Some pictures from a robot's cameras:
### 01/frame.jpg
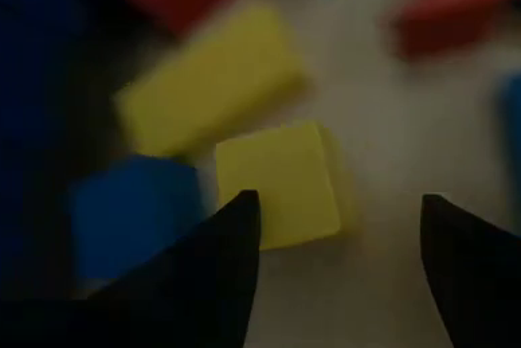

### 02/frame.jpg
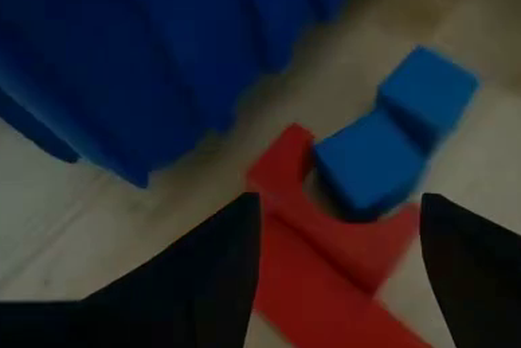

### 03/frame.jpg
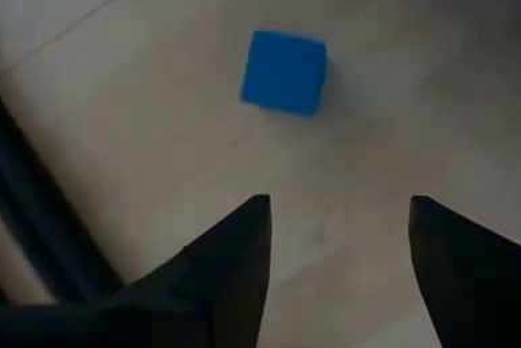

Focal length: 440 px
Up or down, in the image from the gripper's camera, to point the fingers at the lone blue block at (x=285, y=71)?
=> up
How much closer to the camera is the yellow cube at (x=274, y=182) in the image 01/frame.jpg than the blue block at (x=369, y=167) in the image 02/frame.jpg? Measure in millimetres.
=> 42
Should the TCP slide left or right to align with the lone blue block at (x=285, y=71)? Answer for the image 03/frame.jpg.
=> left
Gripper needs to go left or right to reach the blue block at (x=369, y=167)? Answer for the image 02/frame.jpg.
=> right
